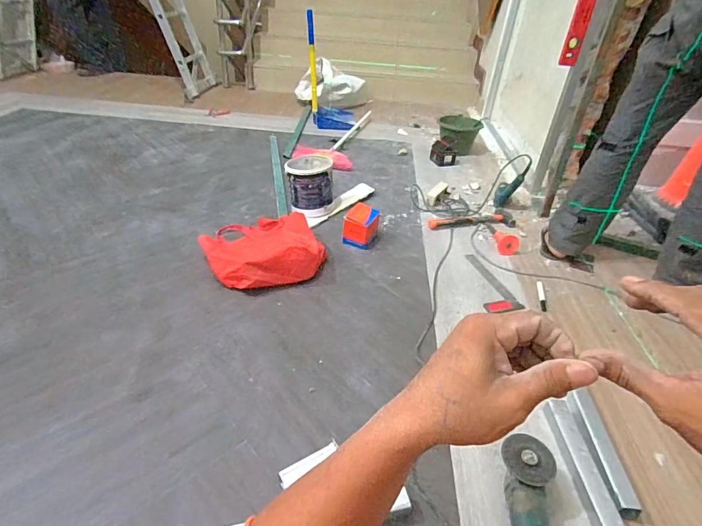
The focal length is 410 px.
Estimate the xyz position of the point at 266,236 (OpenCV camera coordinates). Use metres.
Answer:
(-0.284, -0.088, 1.390)

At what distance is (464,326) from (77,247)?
1.46 m

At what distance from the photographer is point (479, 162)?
7.086 ft

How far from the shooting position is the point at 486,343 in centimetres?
28.8

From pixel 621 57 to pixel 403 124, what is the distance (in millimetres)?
1188

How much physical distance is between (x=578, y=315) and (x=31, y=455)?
1.37m

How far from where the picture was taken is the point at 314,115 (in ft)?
8.15

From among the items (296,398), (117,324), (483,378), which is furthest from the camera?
(117,324)

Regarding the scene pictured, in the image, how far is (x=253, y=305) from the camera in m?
1.19

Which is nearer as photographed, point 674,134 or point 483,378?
point 483,378

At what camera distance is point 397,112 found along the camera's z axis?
9.019 ft

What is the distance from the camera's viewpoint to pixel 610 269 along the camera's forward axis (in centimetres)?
141.7

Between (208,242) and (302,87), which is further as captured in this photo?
(302,87)

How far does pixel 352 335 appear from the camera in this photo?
44.60 inches

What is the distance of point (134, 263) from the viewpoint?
1.31 metres

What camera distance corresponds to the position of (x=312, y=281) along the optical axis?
130.5cm

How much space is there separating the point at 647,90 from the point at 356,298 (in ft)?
3.31

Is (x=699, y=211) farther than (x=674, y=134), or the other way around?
(x=674, y=134)

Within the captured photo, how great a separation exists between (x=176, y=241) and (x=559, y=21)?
2041 millimetres

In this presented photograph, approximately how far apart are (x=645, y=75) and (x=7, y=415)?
1.78 metres

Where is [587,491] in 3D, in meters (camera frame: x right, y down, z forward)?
(0.441, 0.428, 0.774)

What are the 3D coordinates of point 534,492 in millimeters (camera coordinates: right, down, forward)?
(327, 409, 739)

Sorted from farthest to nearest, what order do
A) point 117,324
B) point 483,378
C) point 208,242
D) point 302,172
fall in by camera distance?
point 302,172, point 208,242, point 117,324, point 483,378
